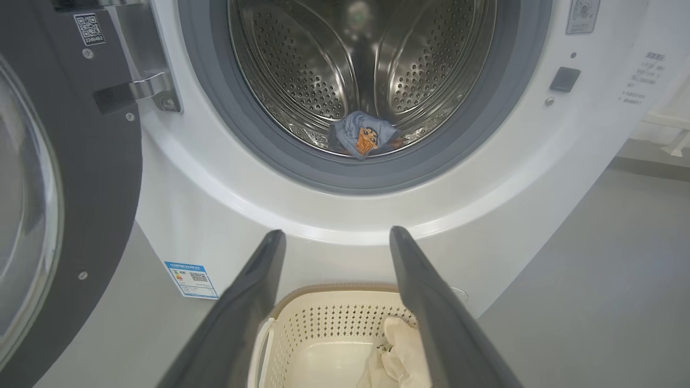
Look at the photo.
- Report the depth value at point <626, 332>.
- Approx. 49.0 centimeters
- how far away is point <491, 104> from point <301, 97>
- Approx. 39.6 centimeters
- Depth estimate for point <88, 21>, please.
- Approx. 17.9 centimeters
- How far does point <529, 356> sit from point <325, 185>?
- Approx. 48.4 centimeters
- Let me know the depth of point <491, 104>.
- Approx. 26.9 centimeters
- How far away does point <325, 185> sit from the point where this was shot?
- Approx. 34.4 centimeters
